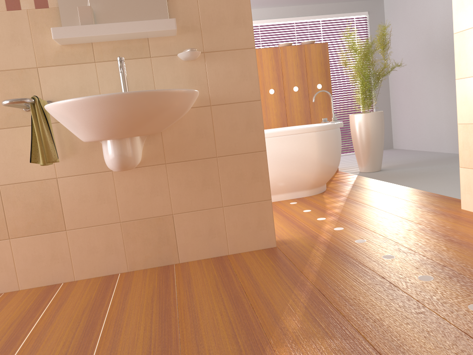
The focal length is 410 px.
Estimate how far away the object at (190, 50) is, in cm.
202.0
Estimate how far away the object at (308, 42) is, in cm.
469.7
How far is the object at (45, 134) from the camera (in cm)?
183.0
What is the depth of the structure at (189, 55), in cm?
202.1
